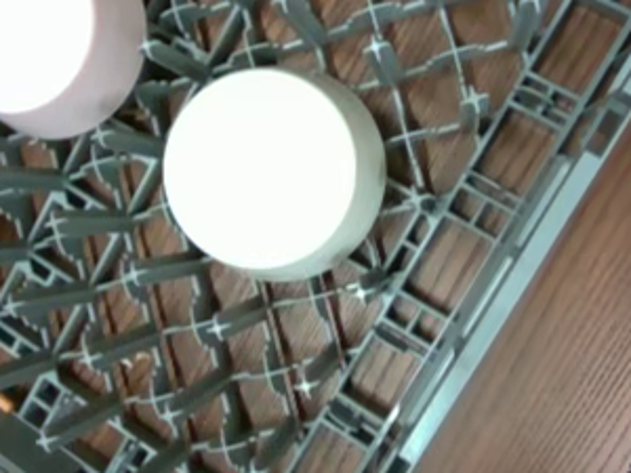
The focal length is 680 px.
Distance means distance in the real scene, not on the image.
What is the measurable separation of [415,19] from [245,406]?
258 millimetres

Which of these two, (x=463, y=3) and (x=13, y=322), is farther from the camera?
(x=13, y=322)

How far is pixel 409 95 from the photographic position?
40.0 cm

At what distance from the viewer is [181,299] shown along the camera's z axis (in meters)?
0.43

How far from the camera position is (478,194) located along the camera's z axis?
1.282 ft

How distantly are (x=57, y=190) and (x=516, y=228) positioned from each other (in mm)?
286

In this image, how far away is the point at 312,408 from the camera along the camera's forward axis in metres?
0.42

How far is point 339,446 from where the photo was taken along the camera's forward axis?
0.42 m

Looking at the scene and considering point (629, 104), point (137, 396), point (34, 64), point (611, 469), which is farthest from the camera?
point (137, 396)

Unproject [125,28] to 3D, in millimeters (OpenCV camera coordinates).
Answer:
(-106, -116, 373)

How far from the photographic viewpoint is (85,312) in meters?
0.45

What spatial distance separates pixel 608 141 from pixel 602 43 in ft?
0.37

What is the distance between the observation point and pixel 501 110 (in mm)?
381

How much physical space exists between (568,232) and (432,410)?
0.15 meters

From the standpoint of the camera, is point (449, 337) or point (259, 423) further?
point (259, 423)

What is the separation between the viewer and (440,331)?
1.309ft

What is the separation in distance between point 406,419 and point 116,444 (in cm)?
20.4

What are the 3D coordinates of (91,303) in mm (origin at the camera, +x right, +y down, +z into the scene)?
(-147, 44, 444)

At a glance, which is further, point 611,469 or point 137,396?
point 137,396

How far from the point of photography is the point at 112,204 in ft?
1.45

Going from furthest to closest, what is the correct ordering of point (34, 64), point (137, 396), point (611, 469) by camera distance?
point (137, 396), point (611, 469), point (34, 64)

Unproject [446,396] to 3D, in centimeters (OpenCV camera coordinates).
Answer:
(6.0, 7.3, 31.5)

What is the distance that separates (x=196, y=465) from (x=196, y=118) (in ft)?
0.74
